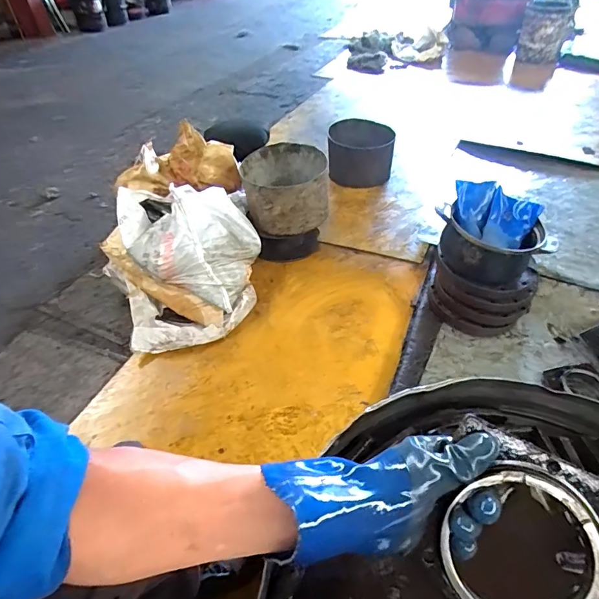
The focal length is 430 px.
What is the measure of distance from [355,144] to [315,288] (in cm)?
68.3

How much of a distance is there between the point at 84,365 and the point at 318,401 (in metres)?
0.628

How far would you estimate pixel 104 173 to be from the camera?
185.7 centimetres

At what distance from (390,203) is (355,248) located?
30.3 cm

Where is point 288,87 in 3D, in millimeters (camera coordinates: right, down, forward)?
(-63, -1253, 2511)

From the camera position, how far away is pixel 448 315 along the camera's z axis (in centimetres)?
116.4

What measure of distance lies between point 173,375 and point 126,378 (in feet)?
0.397

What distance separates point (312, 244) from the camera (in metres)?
1.488

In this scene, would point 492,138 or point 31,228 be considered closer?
point 31,228

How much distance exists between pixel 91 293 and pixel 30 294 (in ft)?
0.714

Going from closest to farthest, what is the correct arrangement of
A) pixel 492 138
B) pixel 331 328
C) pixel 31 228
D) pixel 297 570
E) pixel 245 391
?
pixel 297 570 → pixel 245 391 → pixel 331 328 → pixel 31 228 → pixel 492 138

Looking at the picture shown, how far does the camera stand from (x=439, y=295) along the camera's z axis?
1167 mm

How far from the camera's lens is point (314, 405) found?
1.050m

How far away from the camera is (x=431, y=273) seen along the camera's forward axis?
1.309m

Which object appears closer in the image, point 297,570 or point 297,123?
point 297,570

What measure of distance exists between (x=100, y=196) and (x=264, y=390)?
3.724 ft

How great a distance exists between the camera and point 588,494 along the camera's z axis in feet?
1.107

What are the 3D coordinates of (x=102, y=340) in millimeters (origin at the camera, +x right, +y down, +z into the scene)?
(-559, 116, 1216)

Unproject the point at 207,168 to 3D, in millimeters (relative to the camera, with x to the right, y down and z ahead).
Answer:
(-302, -429, 1399)

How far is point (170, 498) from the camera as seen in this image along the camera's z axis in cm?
32.9

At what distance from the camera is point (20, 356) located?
1.159 metres

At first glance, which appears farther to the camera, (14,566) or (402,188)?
(402,188)

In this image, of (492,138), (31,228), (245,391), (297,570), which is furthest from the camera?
(492,138)
